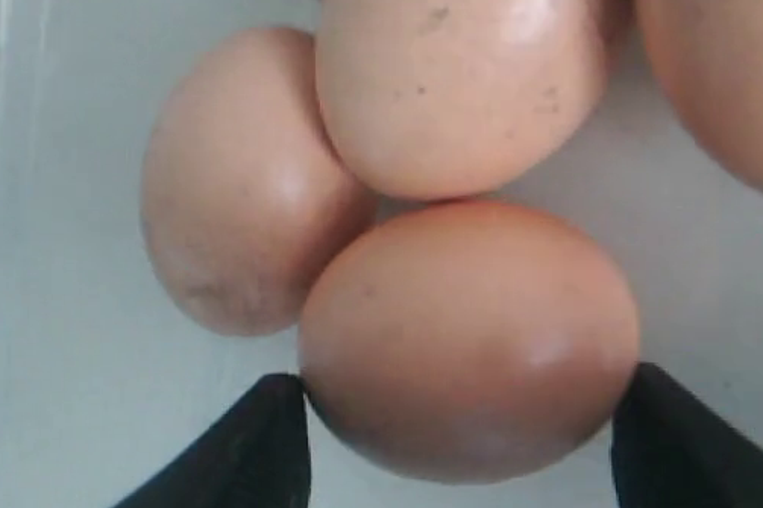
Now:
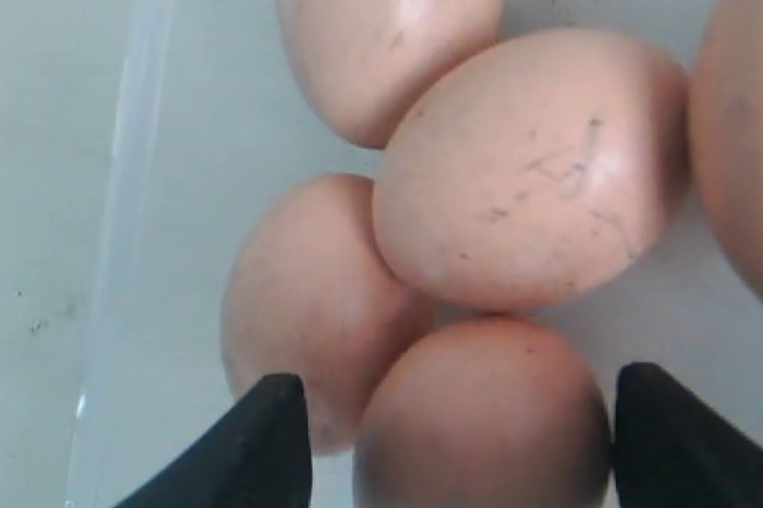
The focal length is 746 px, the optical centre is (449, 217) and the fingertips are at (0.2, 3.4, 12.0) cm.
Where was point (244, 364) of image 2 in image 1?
[172, 253]
